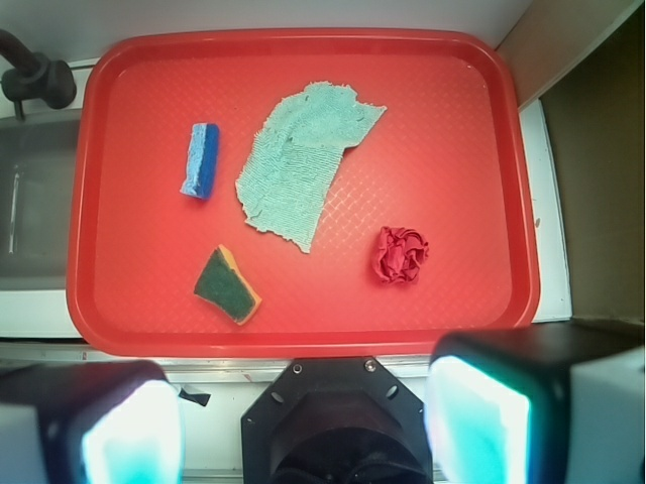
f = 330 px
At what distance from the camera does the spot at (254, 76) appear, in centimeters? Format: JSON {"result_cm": 33.3}
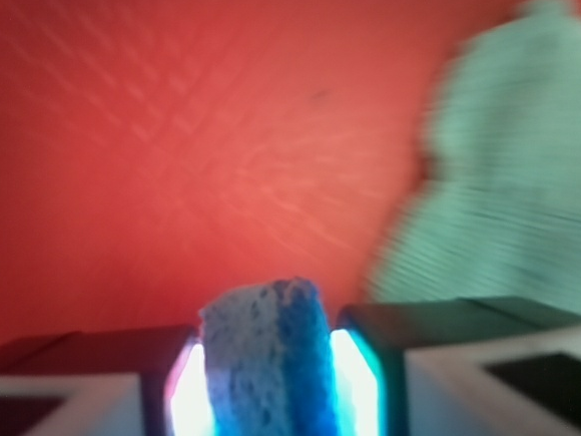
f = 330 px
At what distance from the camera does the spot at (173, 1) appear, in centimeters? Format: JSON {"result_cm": 10.4}
